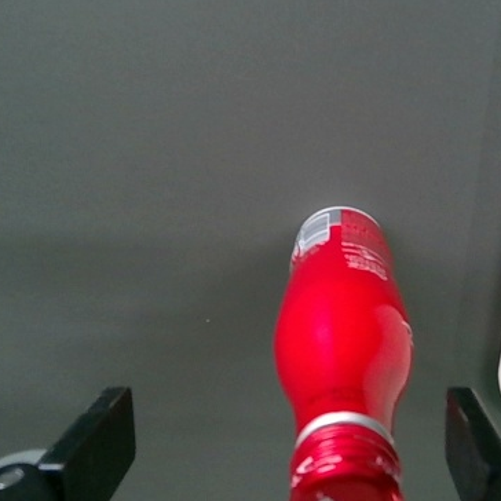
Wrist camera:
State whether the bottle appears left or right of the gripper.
Right.
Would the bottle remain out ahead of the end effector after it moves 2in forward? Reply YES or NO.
NO.
